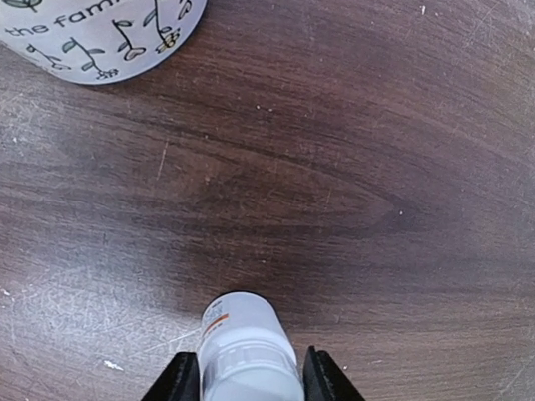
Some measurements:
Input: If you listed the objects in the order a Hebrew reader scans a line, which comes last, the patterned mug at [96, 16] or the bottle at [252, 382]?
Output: the patterned mug
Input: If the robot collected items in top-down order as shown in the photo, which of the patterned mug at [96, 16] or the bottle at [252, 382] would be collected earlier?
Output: the patterned mug
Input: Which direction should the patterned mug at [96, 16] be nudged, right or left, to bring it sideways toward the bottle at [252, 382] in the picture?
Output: right
